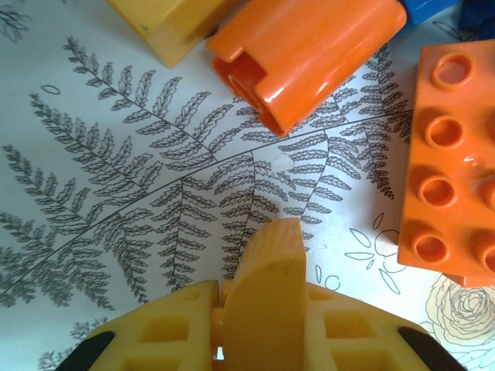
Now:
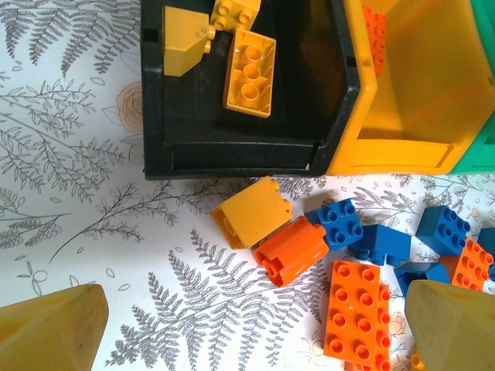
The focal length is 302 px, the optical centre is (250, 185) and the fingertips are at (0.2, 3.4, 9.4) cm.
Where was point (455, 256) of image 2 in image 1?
out of view
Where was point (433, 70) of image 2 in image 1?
out of view
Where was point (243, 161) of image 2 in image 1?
out of view
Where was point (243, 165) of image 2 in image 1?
out of view
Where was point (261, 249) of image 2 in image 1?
[212, 41]
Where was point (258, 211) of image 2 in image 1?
out of view
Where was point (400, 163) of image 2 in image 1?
out of view
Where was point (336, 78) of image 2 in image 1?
out of view
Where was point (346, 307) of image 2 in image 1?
[455, 160]
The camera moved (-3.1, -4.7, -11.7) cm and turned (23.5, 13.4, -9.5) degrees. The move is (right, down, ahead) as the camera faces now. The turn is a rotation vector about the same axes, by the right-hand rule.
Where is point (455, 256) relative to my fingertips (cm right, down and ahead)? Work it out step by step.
In image 1: out of view, so can't triangulate
Estimated depth ≈ 25.5 cm
Right of the camera ≈ 17.5 cm
Down from the camera ≈ 6.0 cm
From the fingertips = (right, down, depth) - fingertips = (17.5, 6.0, 25.5) - (0.2, 3.4, 9.4) = (17.3, 2.6, 16.1) cm
Between the fingers? no
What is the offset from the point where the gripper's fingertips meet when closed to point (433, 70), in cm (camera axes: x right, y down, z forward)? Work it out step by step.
In image 1: out of view, so can't triangulate
Estimated depth ≈ 25.1 cm
Right of the camera ≈ 15.4 cm
Down from the camera ≈ -9.7 cm
From the fingertips = (right, down, depth) - fingertips = (15.4, -9.7, 25.1) - (0.2, 3.4, 9.4) = (15.2, -13.1, 15.7) cm
Between the fingers? no
